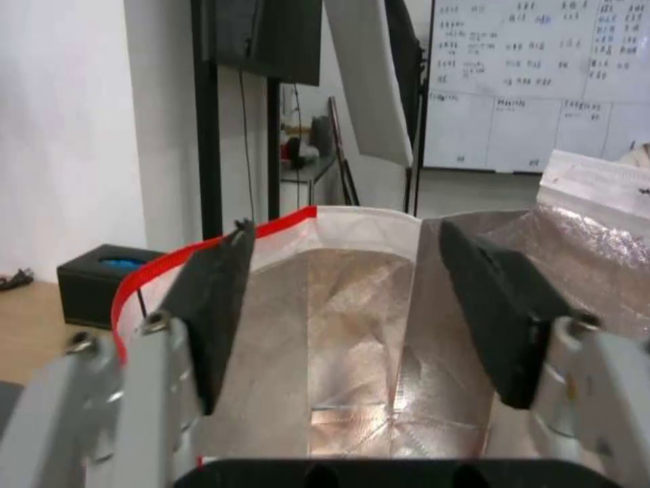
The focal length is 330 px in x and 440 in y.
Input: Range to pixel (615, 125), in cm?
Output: 223.1 cm
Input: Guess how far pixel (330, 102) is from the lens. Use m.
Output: 2.582 m
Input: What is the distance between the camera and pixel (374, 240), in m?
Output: 0.268 m
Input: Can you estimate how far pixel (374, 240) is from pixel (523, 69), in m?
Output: 2.531 m
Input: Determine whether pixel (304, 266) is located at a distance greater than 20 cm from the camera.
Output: yes
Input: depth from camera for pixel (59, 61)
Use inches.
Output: 27.2 in
